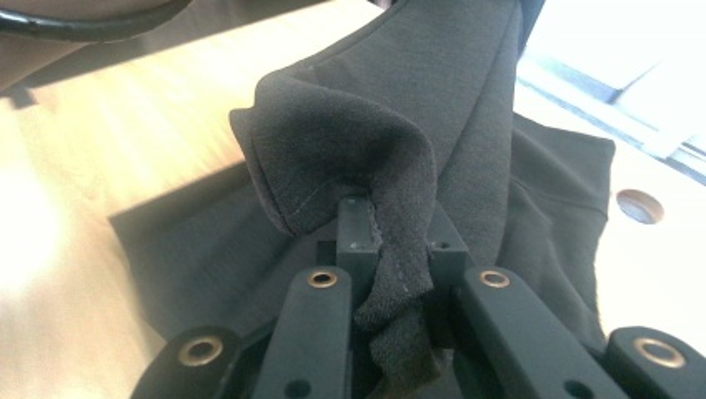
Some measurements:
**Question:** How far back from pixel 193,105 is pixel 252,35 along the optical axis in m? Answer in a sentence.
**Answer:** It's 0.113 metres farther away.

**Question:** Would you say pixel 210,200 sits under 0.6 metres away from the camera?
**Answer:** Yes

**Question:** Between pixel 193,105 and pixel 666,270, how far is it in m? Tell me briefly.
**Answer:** Straight line: 0.507 metres.

